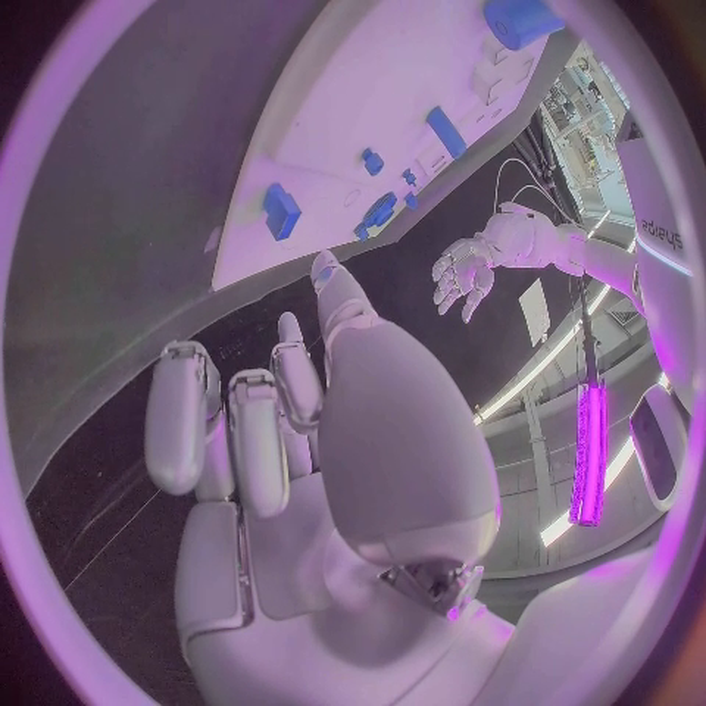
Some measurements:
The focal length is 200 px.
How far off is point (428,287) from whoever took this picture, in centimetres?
102.9 cm, roughly.
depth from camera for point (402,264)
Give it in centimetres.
Approximately 102.1 cm.
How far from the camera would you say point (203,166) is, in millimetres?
That's 64 mm.
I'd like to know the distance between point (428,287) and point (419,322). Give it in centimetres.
They're about 16.9 cm apart.
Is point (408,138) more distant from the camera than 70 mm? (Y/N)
Y
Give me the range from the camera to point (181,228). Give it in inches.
I'd estimate 3.2 in.
